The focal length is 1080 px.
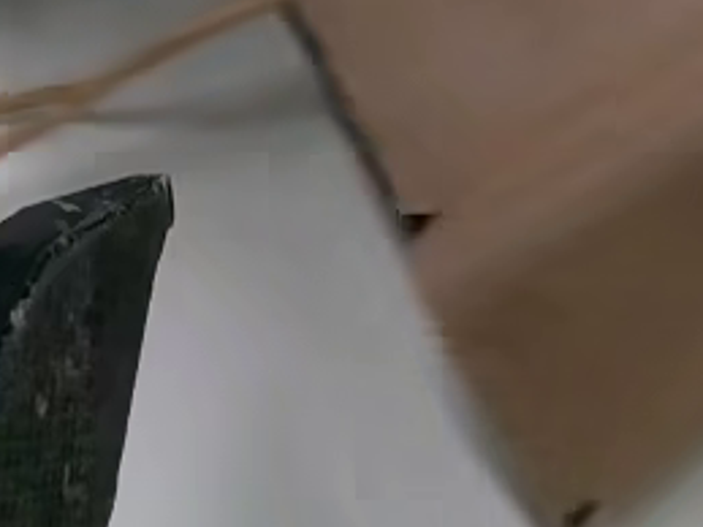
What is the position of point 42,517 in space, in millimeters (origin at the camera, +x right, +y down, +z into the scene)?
(-21, 17, 76)

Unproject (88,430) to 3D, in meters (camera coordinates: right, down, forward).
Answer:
(-0.020, 0.012, 0.085)

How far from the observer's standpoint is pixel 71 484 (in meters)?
0.082

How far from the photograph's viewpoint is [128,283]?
95mm

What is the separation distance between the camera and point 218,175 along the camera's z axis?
0.189m

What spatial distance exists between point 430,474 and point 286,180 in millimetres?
57

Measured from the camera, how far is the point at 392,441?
0.164 m

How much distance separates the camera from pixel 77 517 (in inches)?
3.25

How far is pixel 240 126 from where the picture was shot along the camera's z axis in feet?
0.639

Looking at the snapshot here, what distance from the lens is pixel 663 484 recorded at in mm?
159

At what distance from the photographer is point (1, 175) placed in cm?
19.0

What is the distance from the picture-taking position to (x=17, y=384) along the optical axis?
73mm

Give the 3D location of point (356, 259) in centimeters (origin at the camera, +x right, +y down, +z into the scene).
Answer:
(0.1, -0.1, 17.9)
